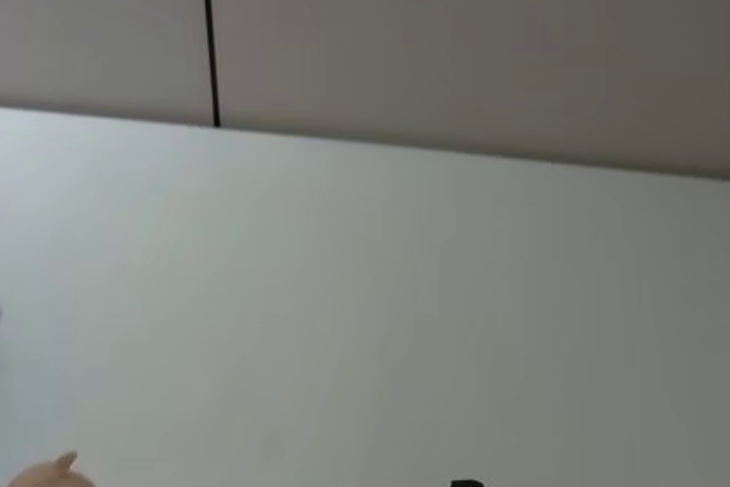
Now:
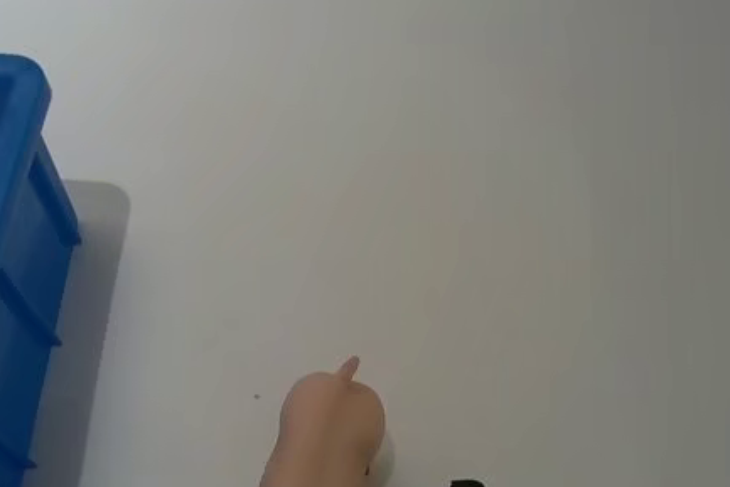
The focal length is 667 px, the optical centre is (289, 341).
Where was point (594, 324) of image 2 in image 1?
[333, 466]
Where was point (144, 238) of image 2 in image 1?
[0, 345]
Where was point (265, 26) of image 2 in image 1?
[160, 195]
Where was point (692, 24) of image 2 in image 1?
[500, 235]
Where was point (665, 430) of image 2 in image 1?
out of view
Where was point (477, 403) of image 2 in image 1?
out of view
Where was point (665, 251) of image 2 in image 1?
[414, 415]
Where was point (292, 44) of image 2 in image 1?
[175, 212]
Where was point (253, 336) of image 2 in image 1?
[53, 434]
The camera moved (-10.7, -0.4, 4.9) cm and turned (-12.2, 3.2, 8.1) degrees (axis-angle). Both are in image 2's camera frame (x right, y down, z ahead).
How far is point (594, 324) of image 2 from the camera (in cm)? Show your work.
Match in image 1: (333, 466)
Lens distortion: small
With the camera's turn undone = (333, 466) rotated by (12.2, -3.2, -8.1) degrees = (302, 318)
Shift in x = 302 - 594 = -292 px
Pixels from centre = 302 - 289 = 13 px
Depth = (focal length * move right - pixels from centre * move ahead) / shift = (667 * (-10.7) - 13 * 4.9) / (-292) = (-7136.9 - 63.7) / (-292) = -7200.6 / (-292) = 24.7 cm
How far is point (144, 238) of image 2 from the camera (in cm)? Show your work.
Match in image 1: (0, 345)
Lens distortion: small
With the camera's turn undone = (0, 345) rotated by (12.2, -3.2, -8.1) degrees = (-57, 245)
Shift in x = -57 - 144 = -201 px
Pixels from centre = -57 - 289 = -346 px
Depth = (focal length * move right - pixels from centre * move ahead) / shift = (667 * (-10.7) - (-346) * 4.9) / (-201) = (-7136.9 - (-1695.4)) / (-201) = -5441.5 / (-201) = 27.1 cm
